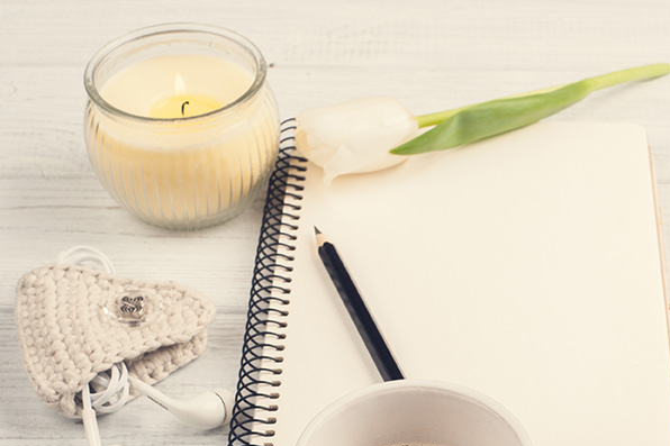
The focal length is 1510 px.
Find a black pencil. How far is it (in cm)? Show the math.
Position in the image: (358, 309)
Opposite edges: (315, 228), (395, 379)
Apparent size = √((395 − 315)² + (379 − 228)²) = 171 px
Physical size ≈ 7.0 cm
Distance from the camera = focal length × physical size / apparent size = 1510 × 7.0 / 171 = 61.8 cm
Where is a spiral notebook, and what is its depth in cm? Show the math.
Position in the image: (474, 306)
Opposite edges: (249, 306), (667, 306)
Apparent size = 667 − 249 = 418 px
Physical size ≈ 17.5 cm
Distance from the camera = focal length × physical size / apparent size = 1510 × 17.5 / 418 = 63.2 cm
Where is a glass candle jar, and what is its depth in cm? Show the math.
Position in the image: (180, 124)
Opposite edges: (148, 27), (214, 223)
Apparent size = √((214 − 148)² + (223 − 27)²) = 207 px
Physical size ≈ 9.1 cm
Distance from the camera = focal length × physical size / apparent size = 1510 × 9.1 / 207 = 66.4 cm
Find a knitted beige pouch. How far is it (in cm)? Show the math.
Position in the image: (103, 329)
Opposite edges: (18, 334), (211, 320)
Apparent size = √((211 − 18)² + (334 − 320)²) = 194 px
Physical size ≈ 7.9 cm
Distance from the camera = focal length × physical size / apparent size = 1510 × 7.9 / 194 = 61.5 cm
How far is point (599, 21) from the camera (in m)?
0.824
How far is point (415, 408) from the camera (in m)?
0.523
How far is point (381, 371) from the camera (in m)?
0.600
